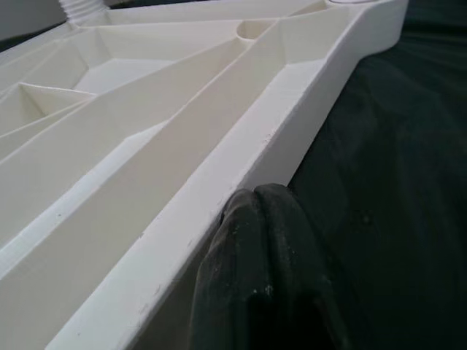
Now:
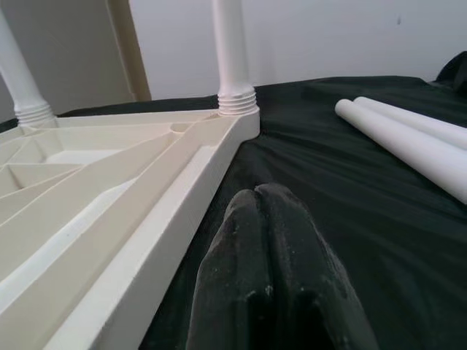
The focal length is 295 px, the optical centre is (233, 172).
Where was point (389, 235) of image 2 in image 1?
out of view
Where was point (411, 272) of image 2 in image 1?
out of view
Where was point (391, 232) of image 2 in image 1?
out of view
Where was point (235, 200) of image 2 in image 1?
on the gripper
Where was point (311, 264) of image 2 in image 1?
on the gripper
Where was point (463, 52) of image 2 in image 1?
out of view
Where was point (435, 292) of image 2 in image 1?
out of view
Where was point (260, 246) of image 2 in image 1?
on the gripper
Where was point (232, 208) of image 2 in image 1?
on the gripper
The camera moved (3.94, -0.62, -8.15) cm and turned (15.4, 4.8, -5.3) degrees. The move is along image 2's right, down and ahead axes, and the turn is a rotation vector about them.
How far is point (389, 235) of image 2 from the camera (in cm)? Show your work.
Same point in image 1: out of view, so can't triangulate
Depth ≈ 18.8 cm
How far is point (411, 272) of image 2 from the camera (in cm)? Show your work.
Same point in image 1: out of view, so can't triangulate
Depth ≈ 15.9 cm
